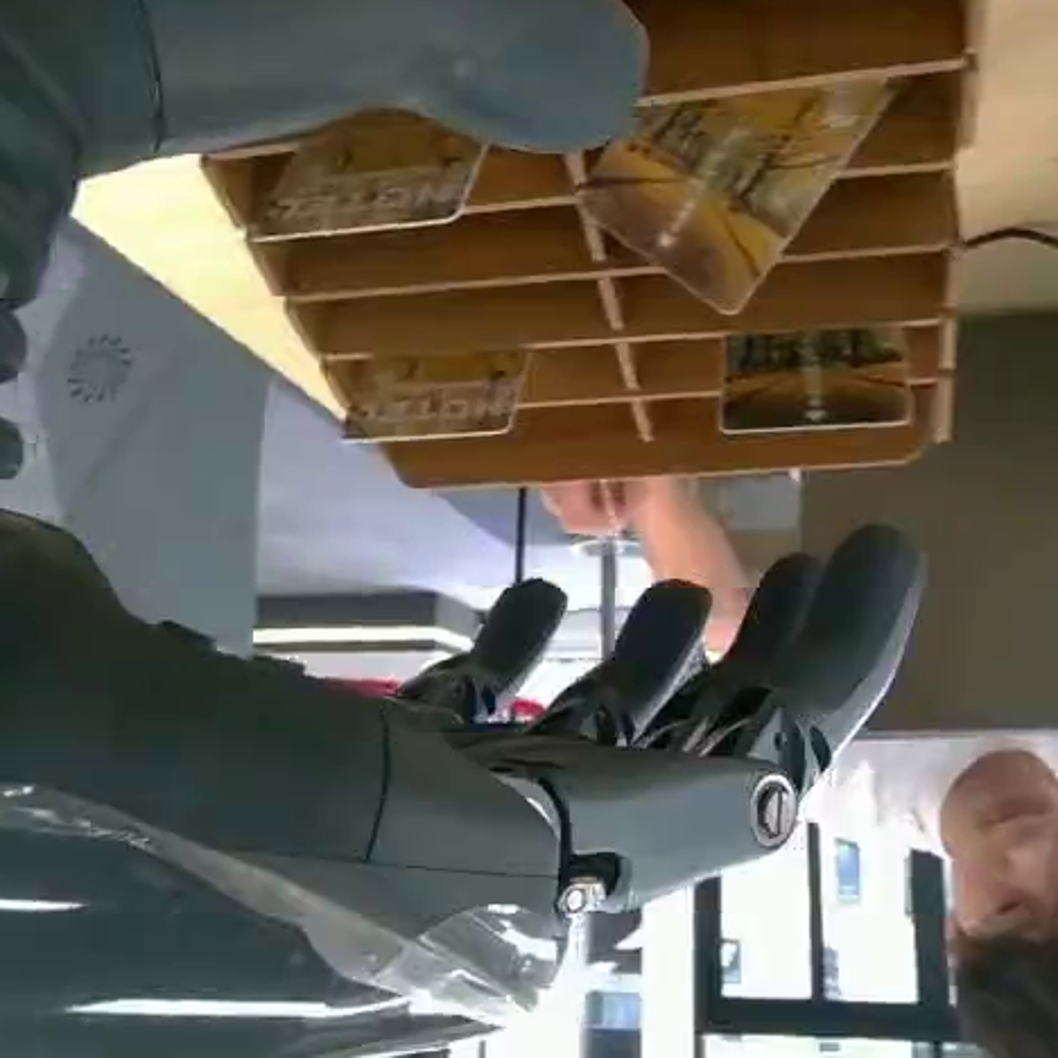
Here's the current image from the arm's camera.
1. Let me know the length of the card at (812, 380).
approximately 5.3cm
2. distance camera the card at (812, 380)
approximately 28.5cm
